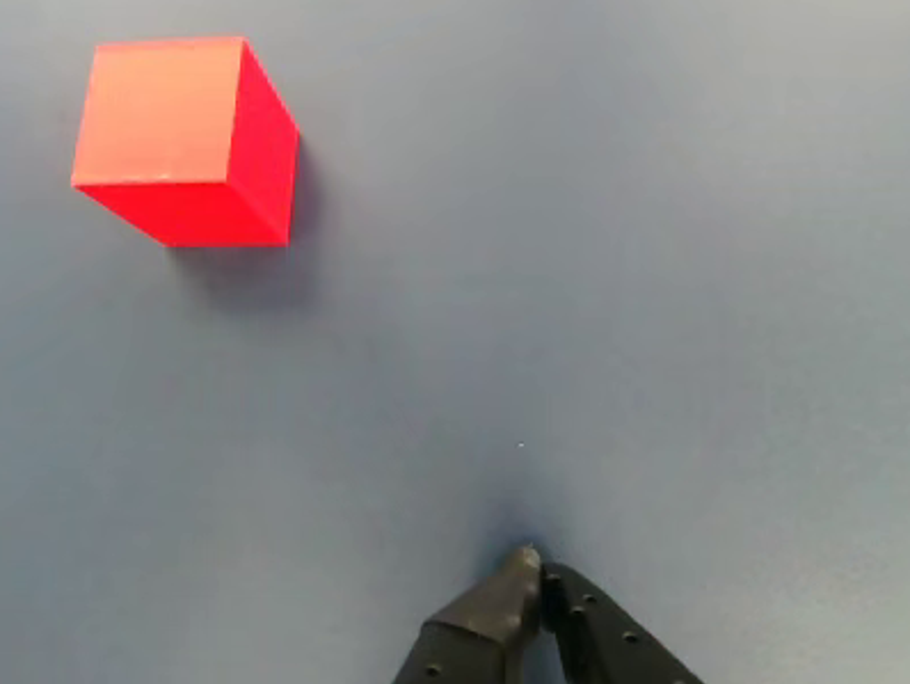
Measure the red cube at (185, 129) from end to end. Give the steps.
Real span ≈ 5.3 cm
Edges: (185, 40), (185, 245)
Span in the image = 245 - 40 = 205 px
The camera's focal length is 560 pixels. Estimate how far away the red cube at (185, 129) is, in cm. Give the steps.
Distance = focal length × real span / span in the image = 560 × 5.3 / 205 = 14.5 cm
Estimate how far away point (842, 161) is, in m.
0.153
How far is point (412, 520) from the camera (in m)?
0.148
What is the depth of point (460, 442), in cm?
15.1
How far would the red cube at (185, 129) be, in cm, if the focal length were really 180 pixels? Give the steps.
Distance = focal length × real span / span in the image = 180 × 5.3 / 205 = 4.7 cm
